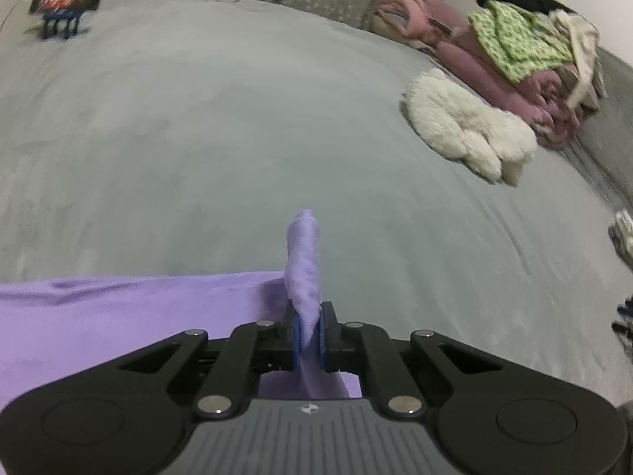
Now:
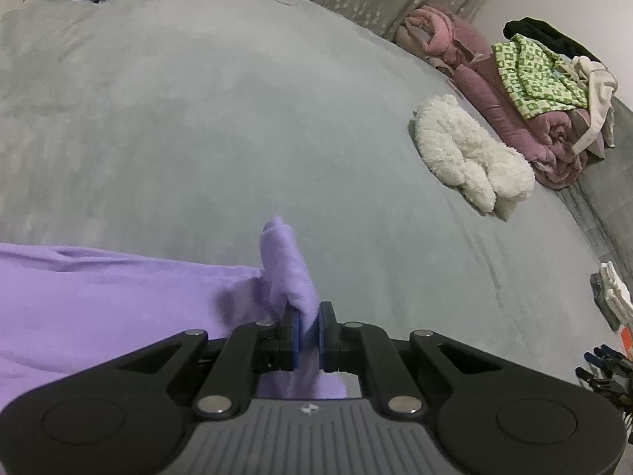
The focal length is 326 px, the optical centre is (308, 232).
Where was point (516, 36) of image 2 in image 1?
[489, 3]
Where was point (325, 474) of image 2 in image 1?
on the gripper
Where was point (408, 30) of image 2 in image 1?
[383, 18]
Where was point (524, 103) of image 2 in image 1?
[511, 67]
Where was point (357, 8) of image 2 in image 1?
[328, 5]
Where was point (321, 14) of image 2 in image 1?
[293, 15]
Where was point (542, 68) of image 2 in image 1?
[521, 30]
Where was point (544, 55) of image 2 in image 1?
[521, 17]
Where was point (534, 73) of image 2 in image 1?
[515, 36]
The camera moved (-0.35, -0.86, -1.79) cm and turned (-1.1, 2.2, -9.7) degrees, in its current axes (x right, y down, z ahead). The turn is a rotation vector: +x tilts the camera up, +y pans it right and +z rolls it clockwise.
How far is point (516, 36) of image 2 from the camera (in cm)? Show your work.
Match in image 1: (489, 3)
Lens distortion: too large to triangulate
Depth by eye ≈ 102.1 cm
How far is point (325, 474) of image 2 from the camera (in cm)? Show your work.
Match in image 1: it moves with the camera, so can't triangulate
Depth by eye ≈ 4.3 cm
